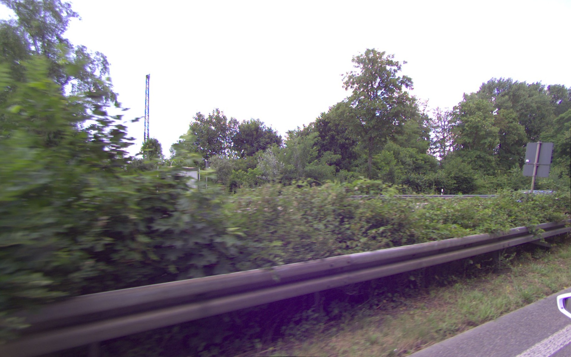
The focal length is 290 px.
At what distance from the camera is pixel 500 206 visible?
6133 mm

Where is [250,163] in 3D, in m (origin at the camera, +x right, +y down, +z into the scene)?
(-4.89, -2.15, 38.20)

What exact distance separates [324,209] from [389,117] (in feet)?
93.6

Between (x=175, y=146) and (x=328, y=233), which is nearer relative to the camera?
(x=175, y=146)

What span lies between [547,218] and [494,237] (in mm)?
2778

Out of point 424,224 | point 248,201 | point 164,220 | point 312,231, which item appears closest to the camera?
point 164,220

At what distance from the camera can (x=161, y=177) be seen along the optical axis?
270 centimetres

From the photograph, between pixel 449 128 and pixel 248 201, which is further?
pixel 449 128

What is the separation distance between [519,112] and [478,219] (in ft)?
318

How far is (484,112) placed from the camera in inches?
2626

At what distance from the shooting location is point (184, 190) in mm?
2417

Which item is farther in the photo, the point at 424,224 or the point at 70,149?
the point at 424,224

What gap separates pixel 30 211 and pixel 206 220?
117 cm

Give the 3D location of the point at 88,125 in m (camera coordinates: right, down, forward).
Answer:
(-1.69, -0.45, 2.48)

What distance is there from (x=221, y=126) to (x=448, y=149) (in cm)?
5326

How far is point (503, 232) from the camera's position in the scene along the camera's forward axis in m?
5.45

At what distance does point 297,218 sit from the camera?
300 cm

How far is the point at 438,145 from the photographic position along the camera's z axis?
210ft

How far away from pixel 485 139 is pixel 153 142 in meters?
66.3

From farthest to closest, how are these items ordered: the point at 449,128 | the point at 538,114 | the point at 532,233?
the point at 538,114 > the point at 449,128 > the point at 532,233

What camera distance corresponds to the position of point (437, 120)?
6732 centimetres

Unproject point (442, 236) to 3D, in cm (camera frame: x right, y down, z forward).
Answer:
(223, 77, 421)

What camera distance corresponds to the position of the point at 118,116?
8.28 ft
